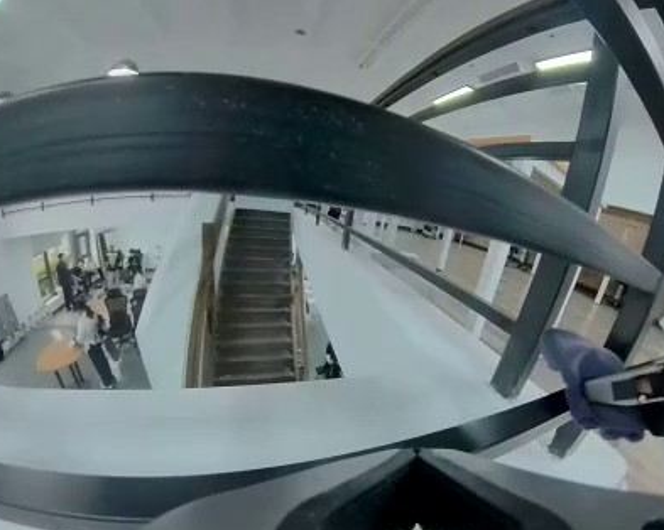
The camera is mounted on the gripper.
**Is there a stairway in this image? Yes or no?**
Yes

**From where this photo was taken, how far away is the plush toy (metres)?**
Not in the image

